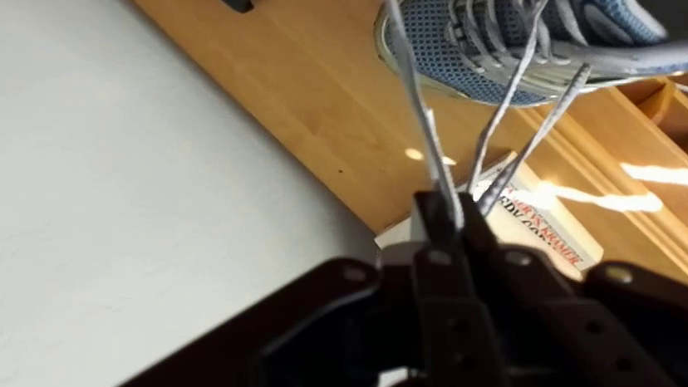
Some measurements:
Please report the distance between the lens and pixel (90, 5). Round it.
0.61 m
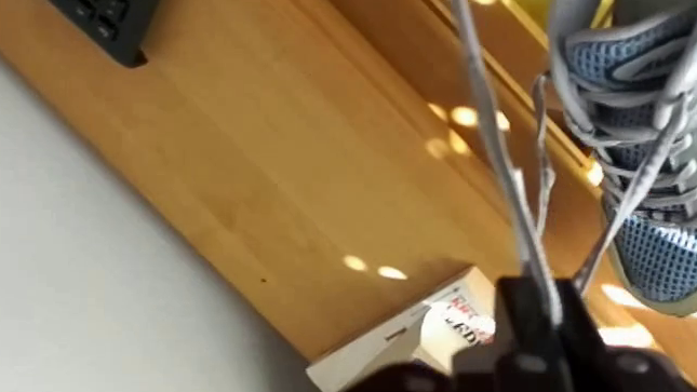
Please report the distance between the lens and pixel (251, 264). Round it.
0.58 m
